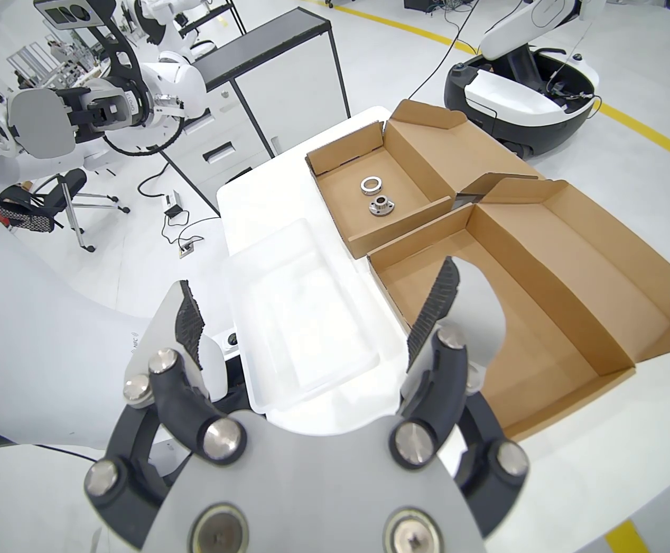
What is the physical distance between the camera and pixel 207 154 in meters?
0.98

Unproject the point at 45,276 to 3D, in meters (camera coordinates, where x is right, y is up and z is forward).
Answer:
(-0.385, -0.002, 0.300)

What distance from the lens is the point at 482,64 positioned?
1371 mm

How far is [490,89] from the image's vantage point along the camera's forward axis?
1.25 m

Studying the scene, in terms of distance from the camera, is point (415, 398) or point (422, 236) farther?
point (422, 236)

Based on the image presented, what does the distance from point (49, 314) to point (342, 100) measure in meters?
1.08

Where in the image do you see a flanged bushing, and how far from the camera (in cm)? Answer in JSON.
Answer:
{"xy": [380, 205], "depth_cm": 56.1}

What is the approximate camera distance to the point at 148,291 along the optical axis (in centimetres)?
170.6

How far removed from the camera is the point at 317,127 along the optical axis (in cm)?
103.9

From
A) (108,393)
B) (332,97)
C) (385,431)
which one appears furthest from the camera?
(332,97)

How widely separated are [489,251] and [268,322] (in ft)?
1.47

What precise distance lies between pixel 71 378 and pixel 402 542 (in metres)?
0.44

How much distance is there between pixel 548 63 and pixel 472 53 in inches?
42.26

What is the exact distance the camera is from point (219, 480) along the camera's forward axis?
0.05 meters

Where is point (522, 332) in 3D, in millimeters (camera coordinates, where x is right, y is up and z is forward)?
(291, -87, 396)

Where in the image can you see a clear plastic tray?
[272, 240]

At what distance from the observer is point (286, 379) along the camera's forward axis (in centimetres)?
45.5

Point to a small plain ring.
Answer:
[371, 182]

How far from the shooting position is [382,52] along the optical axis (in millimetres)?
2421

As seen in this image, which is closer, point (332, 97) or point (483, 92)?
point (332, 97)
